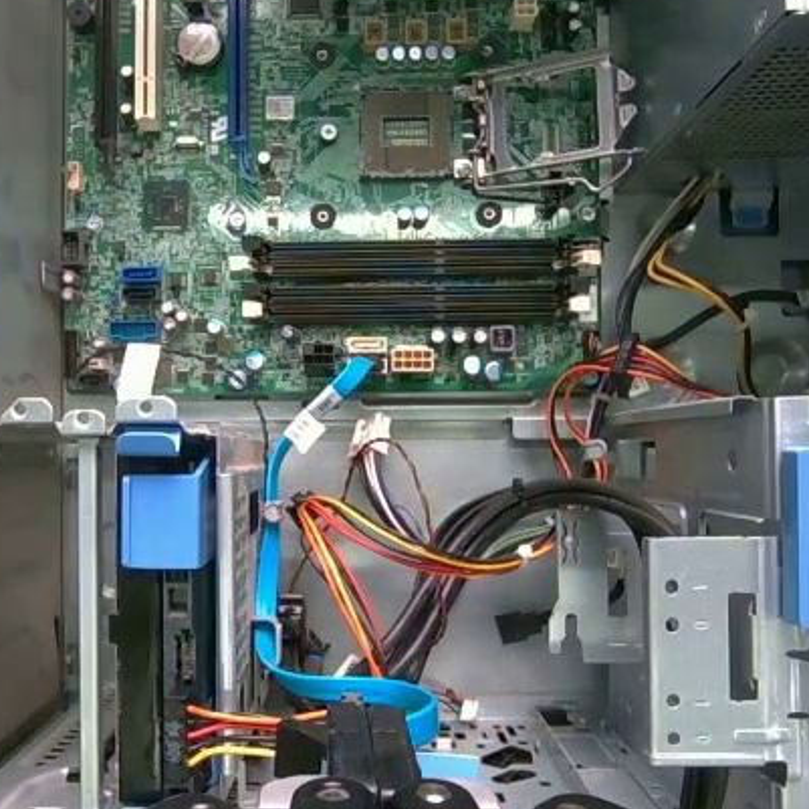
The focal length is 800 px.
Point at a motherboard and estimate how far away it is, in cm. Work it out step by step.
Position in the image: (321, 134)
Opposite edges: (65, 167), (604, 167)
Span in the image = 604 - 65 = 539 px
True span: about 24.0 cm
Depth = focal length * true span / span in the image = 800 * 24.0 / 539 = 35.6 cm
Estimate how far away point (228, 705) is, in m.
0.23
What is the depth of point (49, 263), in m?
0.36
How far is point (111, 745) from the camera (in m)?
0.23
